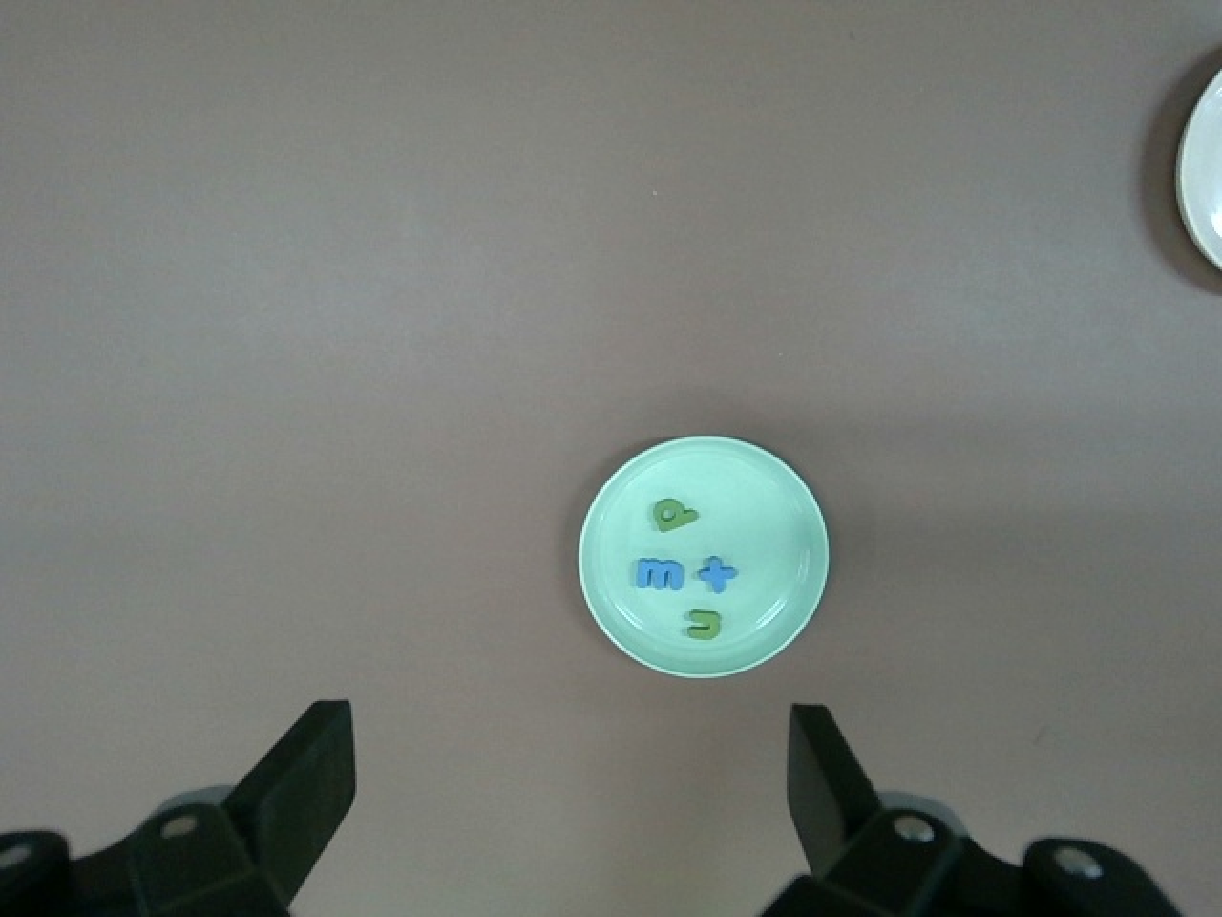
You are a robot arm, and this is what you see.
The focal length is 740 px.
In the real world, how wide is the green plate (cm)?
Approximately 19.9 cm

